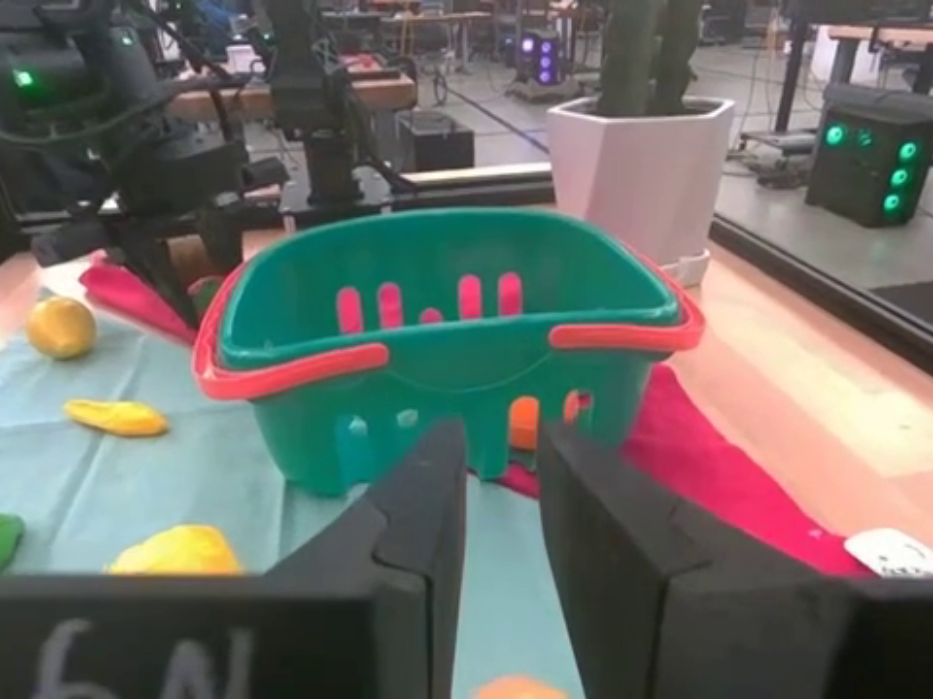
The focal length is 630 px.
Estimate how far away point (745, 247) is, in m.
0.576
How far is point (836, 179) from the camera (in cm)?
288.8
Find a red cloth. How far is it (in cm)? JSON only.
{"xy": [675, 447], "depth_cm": 34.0}
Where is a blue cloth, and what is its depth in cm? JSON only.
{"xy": [102, 488], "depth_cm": 33.4}
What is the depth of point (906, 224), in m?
2.779
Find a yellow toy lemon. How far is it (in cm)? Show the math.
Location: (57, 323)
Opposite edges: (62, 298), (62, 358)
Size in the image = 358 − 298 = 60 px
True size ≈ 4.5 cm
Distance from the camera = focal length × true size ÷ size in the image = 630 × 4.5 ÷ 60 = 47.2 cm
